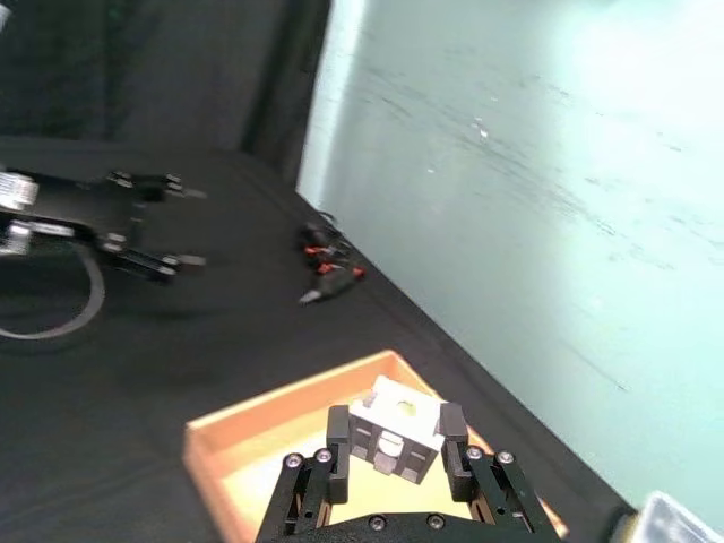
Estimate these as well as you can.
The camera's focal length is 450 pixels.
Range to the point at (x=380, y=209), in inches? approx. 40.3 in
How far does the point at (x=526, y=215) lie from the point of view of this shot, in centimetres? approx. 74.2 cm
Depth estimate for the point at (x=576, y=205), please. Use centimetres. approx. 67.7 cm
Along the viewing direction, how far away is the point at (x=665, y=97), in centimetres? approx. 57.1 cm
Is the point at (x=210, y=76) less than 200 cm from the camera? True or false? true
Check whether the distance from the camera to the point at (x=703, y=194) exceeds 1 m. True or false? false
